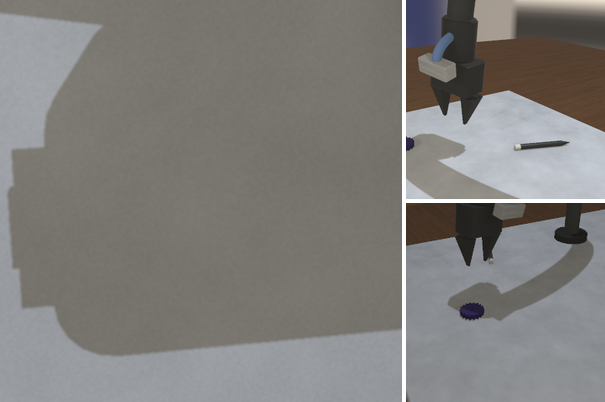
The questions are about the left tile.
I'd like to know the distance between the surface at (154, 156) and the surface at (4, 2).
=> 4.0 cm
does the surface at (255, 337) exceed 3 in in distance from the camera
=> yes
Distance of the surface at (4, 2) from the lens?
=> 14.0 cm
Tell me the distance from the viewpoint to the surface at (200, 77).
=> 15.1 cm
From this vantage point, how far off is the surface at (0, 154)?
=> 14.7 cm
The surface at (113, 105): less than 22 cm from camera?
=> yes
